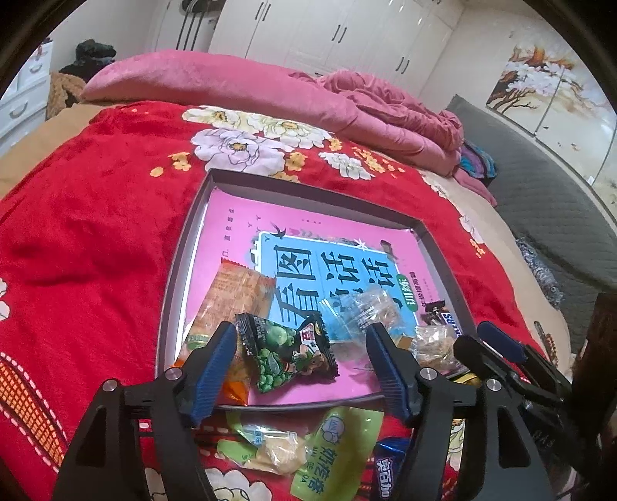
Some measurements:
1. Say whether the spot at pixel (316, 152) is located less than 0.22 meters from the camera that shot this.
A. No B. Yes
A
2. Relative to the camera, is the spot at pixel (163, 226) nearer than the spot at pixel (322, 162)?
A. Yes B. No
A
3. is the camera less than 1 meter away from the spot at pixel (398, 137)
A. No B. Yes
B
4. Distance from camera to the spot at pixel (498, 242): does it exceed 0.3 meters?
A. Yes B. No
A
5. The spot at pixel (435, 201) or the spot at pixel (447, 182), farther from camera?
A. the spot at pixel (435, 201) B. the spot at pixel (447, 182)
B
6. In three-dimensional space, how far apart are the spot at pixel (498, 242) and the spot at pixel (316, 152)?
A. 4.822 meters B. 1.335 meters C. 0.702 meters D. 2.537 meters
C
